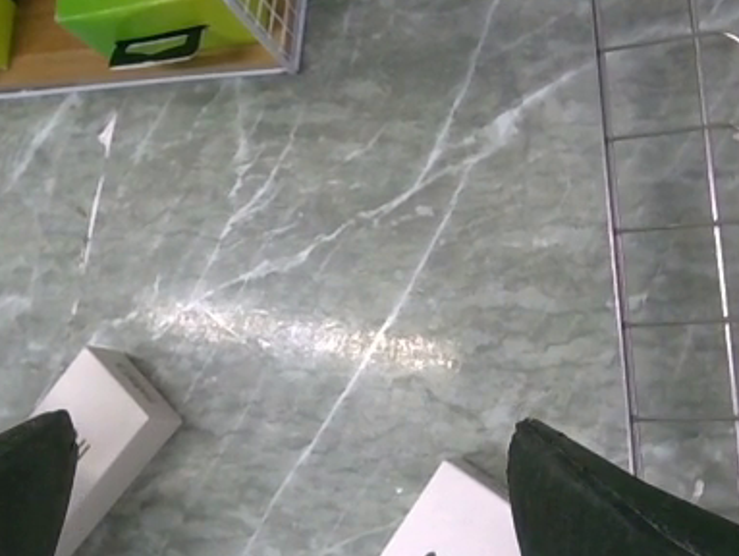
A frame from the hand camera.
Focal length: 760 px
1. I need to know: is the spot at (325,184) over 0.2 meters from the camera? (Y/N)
Y.
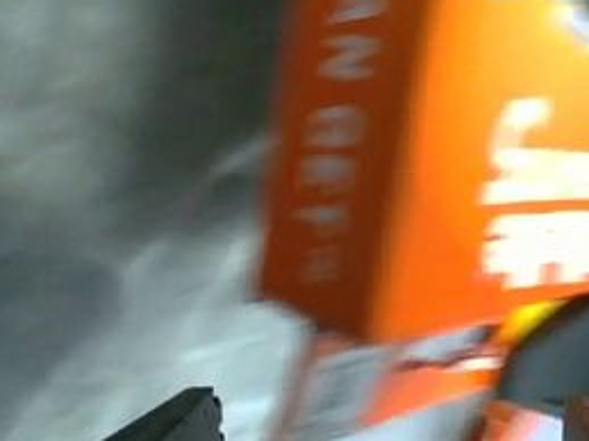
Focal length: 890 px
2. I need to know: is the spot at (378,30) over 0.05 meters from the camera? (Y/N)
Y.
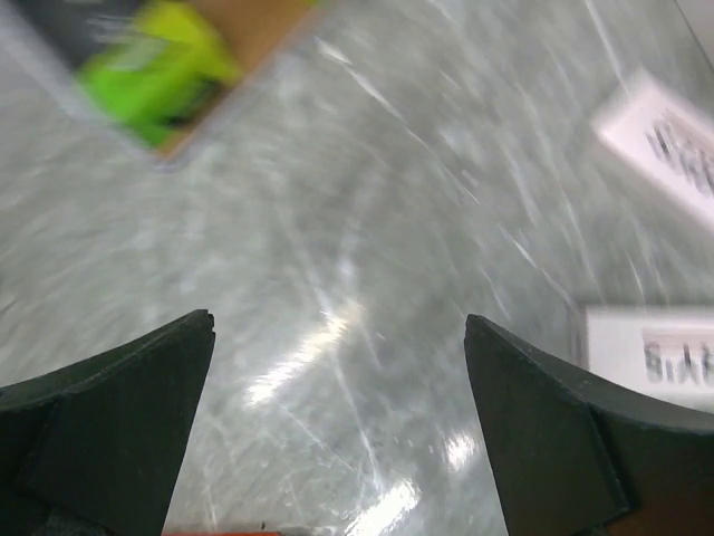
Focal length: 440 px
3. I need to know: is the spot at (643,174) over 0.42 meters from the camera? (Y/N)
N.
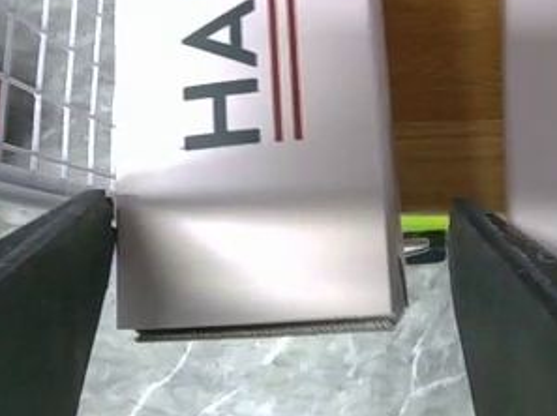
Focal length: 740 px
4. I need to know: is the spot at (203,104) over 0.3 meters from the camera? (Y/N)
N.
